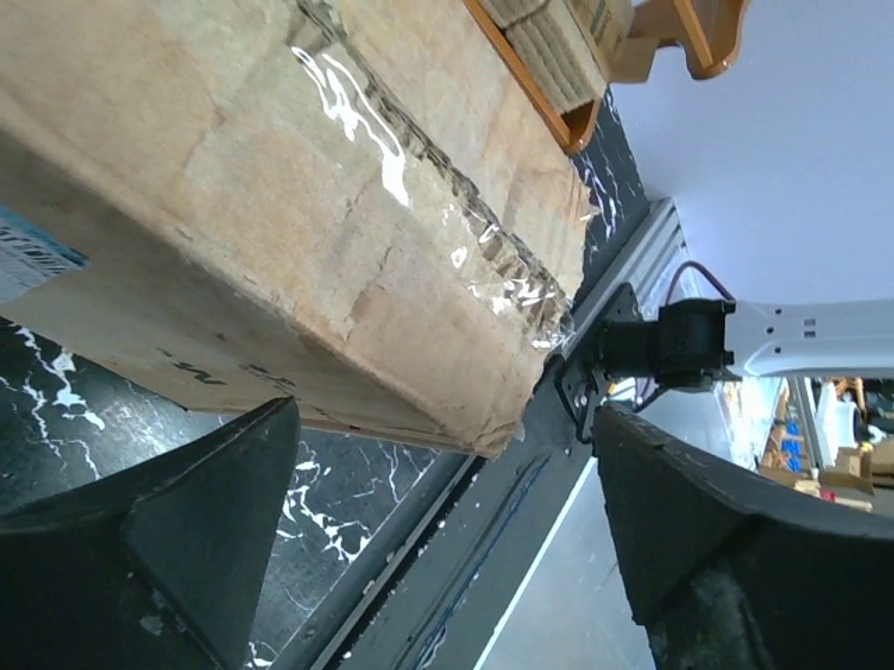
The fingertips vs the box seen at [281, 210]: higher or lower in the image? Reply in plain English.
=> The fingertips are lower in the image.
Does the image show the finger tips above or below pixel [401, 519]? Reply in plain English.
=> The finger tips appear above pixel [401, 519] in the image.
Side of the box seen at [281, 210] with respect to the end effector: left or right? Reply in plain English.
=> left
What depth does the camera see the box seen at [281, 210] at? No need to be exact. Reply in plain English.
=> Estimated at 103 mm.
